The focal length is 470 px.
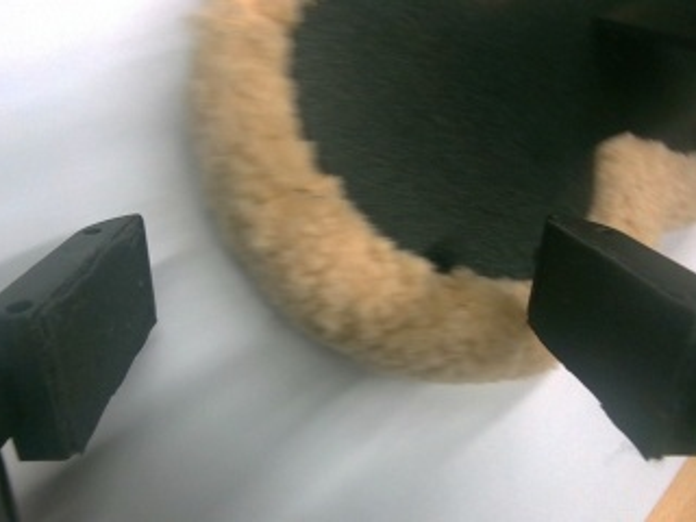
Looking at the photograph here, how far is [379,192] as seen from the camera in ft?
0.335

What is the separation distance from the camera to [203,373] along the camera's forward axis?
0.101 m

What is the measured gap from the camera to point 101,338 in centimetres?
7.1

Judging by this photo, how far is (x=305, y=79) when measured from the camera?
0.102 m

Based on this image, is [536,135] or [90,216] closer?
[90,216]

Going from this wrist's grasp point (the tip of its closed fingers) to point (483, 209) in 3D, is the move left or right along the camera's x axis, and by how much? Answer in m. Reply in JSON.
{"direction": "right", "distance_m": 0.035}

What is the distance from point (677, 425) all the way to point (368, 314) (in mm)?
50

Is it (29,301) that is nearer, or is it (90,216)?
(29,301)

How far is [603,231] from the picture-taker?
0.090 metres

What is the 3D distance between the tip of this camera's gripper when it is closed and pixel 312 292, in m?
0.019

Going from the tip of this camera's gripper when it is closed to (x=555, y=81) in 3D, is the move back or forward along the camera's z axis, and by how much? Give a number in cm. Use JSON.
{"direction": "forward", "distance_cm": 2.9}

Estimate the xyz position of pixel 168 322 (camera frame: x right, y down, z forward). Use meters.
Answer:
(-0.039, 0.013, 0.100)

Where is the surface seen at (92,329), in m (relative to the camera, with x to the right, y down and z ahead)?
(-0.038, 0.010, 0.068)

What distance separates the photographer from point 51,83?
0.102 meters

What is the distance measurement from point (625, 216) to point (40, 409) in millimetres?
137

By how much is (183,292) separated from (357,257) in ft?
0.132

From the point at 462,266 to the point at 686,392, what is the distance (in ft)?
0.153

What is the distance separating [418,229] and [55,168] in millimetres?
80

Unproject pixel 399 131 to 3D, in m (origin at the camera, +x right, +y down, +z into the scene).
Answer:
(0.012, -0.030, 0.109)

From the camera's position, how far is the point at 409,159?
108 millimetres

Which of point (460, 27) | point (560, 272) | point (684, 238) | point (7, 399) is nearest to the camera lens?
point (7, 399)

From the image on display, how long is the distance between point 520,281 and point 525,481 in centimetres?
5.8

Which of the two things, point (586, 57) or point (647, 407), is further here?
point (586, 57)

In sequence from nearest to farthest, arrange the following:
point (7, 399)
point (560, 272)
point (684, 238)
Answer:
1. point (7, 399)
2. point (560, 272)
3. point (684, 238)

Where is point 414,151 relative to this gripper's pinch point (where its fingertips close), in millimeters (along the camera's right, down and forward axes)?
(18, -21, 2)

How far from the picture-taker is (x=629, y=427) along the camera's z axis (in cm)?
7.5

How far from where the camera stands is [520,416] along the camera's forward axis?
0.135 meters
